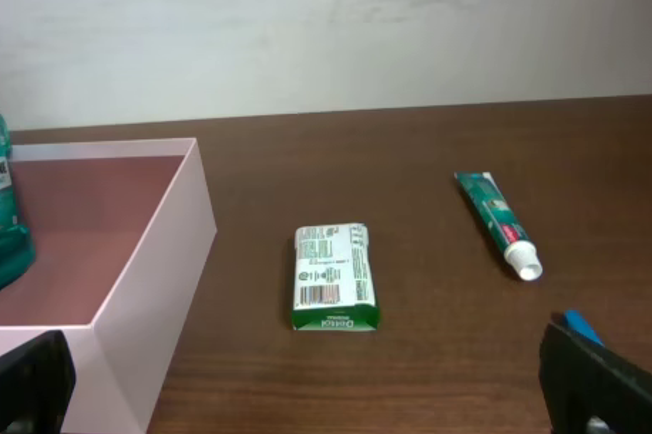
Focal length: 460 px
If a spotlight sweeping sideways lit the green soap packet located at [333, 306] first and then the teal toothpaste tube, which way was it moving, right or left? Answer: right
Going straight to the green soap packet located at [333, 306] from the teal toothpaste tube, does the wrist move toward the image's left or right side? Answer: left
